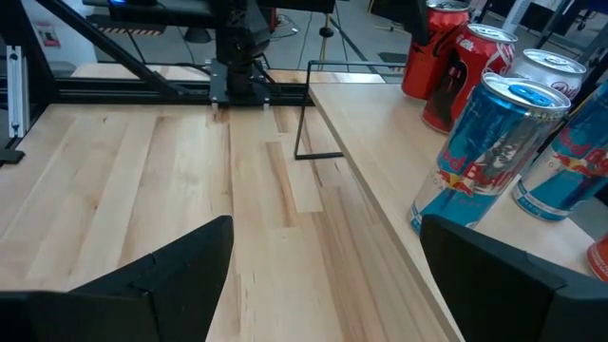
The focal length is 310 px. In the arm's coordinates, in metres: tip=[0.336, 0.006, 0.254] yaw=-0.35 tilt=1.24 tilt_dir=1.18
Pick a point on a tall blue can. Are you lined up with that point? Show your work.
Tall blue can: pixel (564, 179)
Spot straight below the gripper: below the picture
Offset right in the picture ~ 0.237 m
Offset up in the picture ~ 0.139 m
Picture right, in the arm's axes = (cos(yaw), sin(yaw)) = (cos(-0.35), sin(-0.35)) = (0.939, -0.343)
Picture up, in the arm's axes = (-sin(yaw), cos(yaw)) = (0.343, 0.939)
Move = offset right * picture right + offset up * picture up = 0.237 * (0.939, -0.343) + 0.139 * (0.343, 0.939) = (0.270, 0.049) m
Goal = tip + move = (0.336, 0.006) + (0.270, 0.049) = (0.606, 0.055) m
Distance to move = sqrt(0.270**2 + 0.049**2) = 0.274 m
Lined up (within 0.02 m)? 0.274 >= 0.02, so no
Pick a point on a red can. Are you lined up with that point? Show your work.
Red can: pixel (425, 80)
Spot straight below the gripper: below the picture
Offset right in the picture ~ 0.168 m
Offset up in the picture ~ 0.338 m
Picture right, in the arm's axes = (cos(yaw), sin(yaw)) = (cos(-0.35), sin(-0.35)) = (0.939, -0.343)
Picture up, in the arm's axes = (-sin(yaw), cos(yaw)) = (0.343, 0.939)
Move = offset right * picture right + offset up * picture up = 0.168 * (0.939, -0.343) + 0.338 * (0.343, 0.939) = (0.274, 0.260) m
Goal = tip + move = (0.336, 0.006) + (0.274, 0.260) = (0.610, 0.266) m
Distance to move = sqrt(0.274**2 + 0.260**2) = 0.378 m
Lined up (within 0.02 m)? 0.378 >= 0.02, so no
